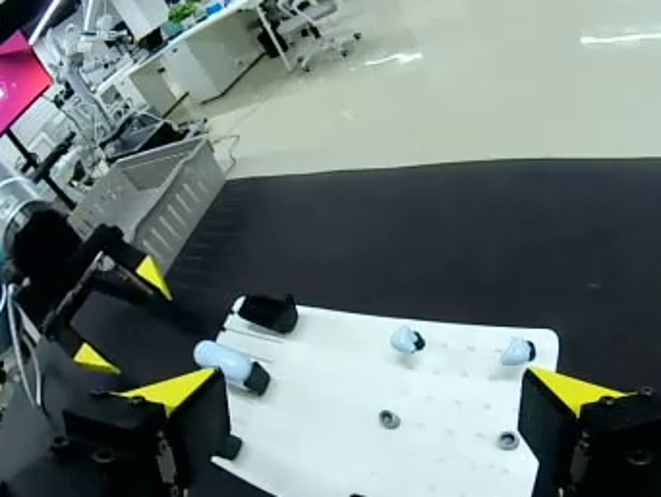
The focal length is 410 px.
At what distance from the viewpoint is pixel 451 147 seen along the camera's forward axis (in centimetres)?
166.6

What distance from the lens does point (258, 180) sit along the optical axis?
565 millimetres

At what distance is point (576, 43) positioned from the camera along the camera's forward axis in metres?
1.756

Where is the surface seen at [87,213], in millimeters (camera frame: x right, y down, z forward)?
(-485, -63, 709)

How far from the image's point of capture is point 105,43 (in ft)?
8.859

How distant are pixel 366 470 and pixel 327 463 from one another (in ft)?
0.098

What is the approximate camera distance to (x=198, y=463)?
8.5cm

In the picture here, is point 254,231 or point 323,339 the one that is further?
point 254,231

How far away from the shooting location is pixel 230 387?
33.8 cm

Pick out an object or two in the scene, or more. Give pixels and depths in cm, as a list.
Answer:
- board [430,459]: 22.7 cm

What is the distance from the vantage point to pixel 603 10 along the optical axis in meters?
1.862

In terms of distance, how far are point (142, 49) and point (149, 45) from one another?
0.406 ft

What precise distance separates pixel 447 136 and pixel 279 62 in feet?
8.396

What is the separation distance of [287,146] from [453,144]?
1.057 meters

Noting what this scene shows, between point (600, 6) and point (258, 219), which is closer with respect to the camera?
point (258, 219)

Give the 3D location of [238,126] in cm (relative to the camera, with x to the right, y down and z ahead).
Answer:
(-71.6, -91.4, 297.5)

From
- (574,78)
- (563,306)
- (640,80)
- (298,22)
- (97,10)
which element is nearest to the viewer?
(563,306)

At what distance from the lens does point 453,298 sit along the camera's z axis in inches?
11.84
